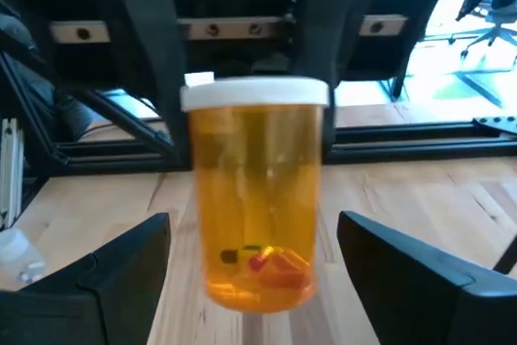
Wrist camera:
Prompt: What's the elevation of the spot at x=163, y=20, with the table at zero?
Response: Its height is 10.7 inches.

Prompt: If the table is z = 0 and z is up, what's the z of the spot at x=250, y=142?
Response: It's 9.8 inches up.

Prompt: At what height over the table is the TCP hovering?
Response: The drop is 8.5 inches.

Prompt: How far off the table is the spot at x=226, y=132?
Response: It's 9.9 inches up.

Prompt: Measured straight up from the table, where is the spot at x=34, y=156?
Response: It's 1.7 inches up.

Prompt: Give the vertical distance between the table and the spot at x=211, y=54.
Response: Its height is 9.9 inches.

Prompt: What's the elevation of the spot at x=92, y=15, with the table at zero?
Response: Its height is 10.7 inches.

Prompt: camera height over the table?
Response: It's 11.7 inches up.

